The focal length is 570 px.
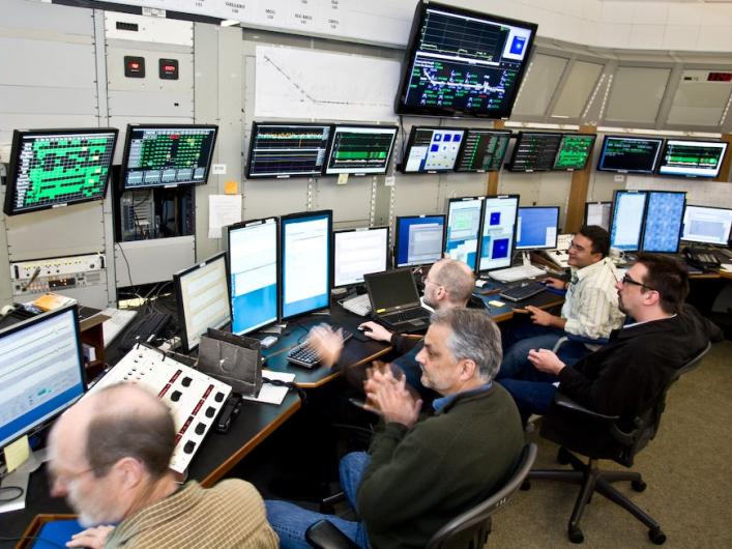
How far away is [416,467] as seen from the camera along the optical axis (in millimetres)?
1472

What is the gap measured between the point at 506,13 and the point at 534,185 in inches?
60.6

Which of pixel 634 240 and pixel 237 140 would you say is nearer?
pixel 237 140

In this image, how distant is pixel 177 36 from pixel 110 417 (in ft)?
7.60

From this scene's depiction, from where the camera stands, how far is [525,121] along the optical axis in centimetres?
486

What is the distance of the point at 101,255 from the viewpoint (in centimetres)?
291

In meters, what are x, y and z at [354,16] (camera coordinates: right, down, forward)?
(-0.07, -1.58, 3.49)

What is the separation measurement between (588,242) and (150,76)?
8.40 feet

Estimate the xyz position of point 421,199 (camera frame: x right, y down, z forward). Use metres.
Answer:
(0.43, -0.57, 4.36)

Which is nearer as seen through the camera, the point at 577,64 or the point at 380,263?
the point at 380,263

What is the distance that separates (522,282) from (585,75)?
2183 mm

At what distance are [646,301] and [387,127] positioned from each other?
200 centimetres

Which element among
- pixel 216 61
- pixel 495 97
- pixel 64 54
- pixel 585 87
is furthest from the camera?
pixel 585 87

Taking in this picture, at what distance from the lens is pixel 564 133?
496cm

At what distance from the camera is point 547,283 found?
3.91 m

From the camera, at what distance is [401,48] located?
3802mm

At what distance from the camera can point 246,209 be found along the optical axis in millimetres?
3398

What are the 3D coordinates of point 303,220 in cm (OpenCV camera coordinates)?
(-31, -27, 282)

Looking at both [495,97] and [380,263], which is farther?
[495,97]

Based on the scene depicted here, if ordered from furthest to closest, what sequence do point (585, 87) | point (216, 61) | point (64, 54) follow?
1. point (585, 87)
2. point (216, 61)
3. point (64, 54)

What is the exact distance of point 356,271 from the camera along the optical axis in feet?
11.0

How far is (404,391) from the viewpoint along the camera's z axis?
1.94 metres

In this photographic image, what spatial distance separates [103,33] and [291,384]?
6.04 feet
